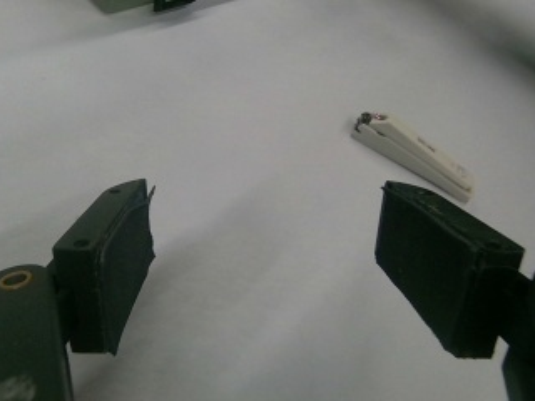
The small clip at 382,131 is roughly 1.5 cm across.
